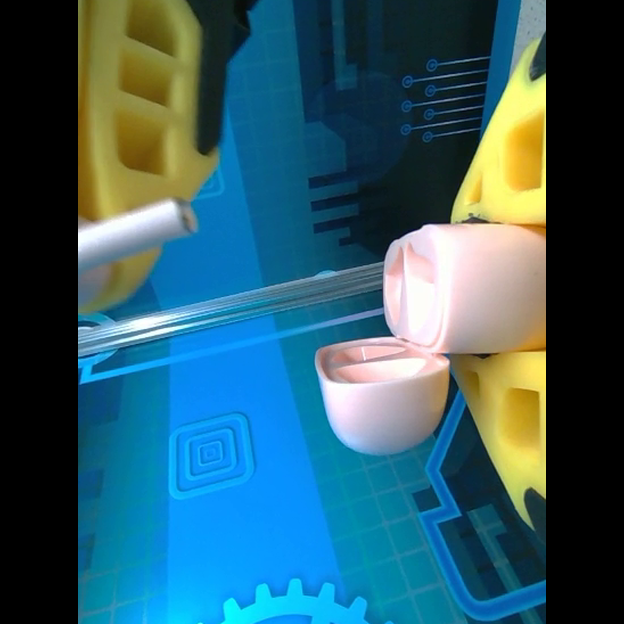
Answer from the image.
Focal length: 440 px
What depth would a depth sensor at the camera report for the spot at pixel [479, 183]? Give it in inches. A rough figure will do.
Around 3 in
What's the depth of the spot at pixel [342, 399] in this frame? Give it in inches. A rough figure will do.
Around 3 in
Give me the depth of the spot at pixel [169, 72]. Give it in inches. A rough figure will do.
Around 3 in
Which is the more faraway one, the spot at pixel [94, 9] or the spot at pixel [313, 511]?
The spot at pixel [313, 511]
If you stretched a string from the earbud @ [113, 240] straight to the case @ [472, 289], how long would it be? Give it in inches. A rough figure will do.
Around 2 in
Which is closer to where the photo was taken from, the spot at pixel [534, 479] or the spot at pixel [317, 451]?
The spot at pixel [534, 479]
